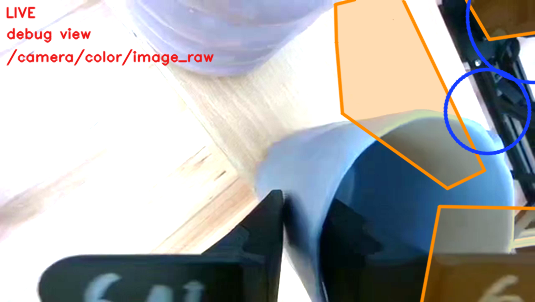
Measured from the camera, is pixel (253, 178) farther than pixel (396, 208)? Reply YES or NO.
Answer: YES
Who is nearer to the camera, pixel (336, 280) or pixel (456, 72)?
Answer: Pixel (336, 280), it seems.
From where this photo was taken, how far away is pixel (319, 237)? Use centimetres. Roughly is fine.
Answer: It's 8 cm away.
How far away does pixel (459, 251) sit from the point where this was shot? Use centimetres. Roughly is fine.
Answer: About 12 cm.
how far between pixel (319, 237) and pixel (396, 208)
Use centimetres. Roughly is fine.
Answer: About 8 cm, straight-line.
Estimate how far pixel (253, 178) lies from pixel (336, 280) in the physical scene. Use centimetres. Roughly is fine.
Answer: My estimate is 10 cm.
